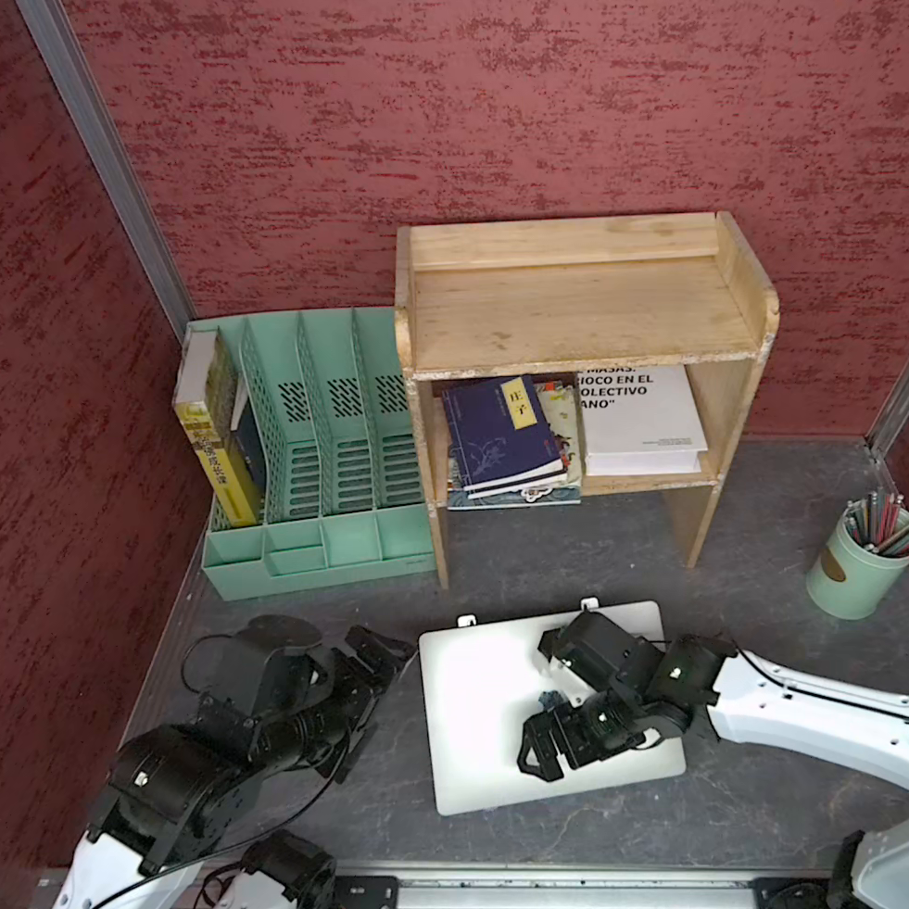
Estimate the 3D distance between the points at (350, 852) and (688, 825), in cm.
40.8
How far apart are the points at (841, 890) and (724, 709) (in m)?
0.28
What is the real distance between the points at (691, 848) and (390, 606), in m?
0.53
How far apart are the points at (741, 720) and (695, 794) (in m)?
0.37
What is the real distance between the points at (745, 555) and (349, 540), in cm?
62.5
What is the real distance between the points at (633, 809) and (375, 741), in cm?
34.0
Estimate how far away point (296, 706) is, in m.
0.51
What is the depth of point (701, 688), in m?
0.56
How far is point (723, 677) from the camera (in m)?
0.56
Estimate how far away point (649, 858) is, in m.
0.80
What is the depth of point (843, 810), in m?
0.84
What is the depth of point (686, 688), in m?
0.56
